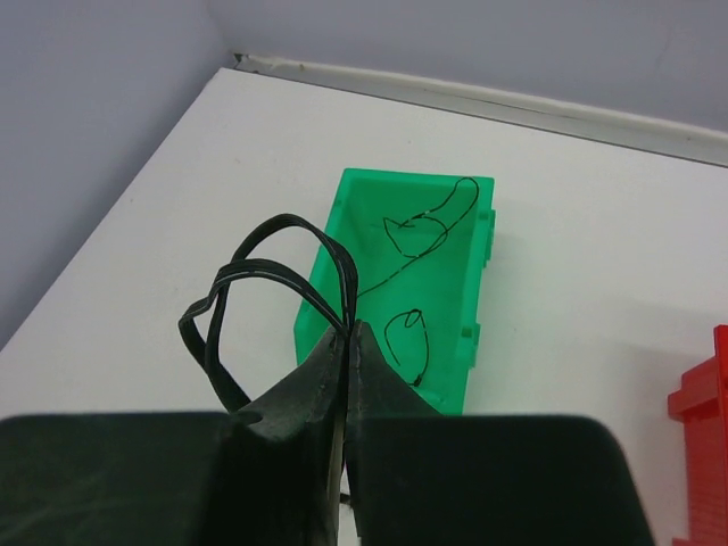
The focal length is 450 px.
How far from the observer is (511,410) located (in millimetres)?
332

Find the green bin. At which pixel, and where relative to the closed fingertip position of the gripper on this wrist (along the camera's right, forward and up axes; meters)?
(449,273), offset (0.076, 0.231, 0.021)

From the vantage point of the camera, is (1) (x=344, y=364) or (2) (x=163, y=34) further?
(2) (x=163, y=34)

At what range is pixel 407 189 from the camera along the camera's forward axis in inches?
13.87

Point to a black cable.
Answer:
(284, 218)

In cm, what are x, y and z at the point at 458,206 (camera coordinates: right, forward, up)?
(7.3, 35.3, 5.5)

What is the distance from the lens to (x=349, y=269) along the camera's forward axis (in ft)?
0.47

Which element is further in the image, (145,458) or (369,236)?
(369,236)

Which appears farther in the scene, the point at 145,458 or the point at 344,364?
the point at 344,364

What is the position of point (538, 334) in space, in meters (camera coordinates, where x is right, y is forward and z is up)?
(0.136, 0.353, -0.046)

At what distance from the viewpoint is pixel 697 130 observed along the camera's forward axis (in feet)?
1.36

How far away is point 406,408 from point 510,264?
32.8 centimetres

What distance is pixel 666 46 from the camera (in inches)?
14.54

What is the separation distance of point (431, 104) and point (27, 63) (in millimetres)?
402

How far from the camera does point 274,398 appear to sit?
86mm

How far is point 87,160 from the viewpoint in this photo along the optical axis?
0.50 metres

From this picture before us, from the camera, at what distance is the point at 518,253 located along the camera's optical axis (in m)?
0.39

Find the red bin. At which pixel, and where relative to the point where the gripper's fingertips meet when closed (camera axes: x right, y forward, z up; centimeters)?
[700, 455], offset (21.2, 12.6, -9.2)

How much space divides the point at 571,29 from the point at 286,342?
1.224 feet

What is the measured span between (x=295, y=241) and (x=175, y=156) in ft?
0.70
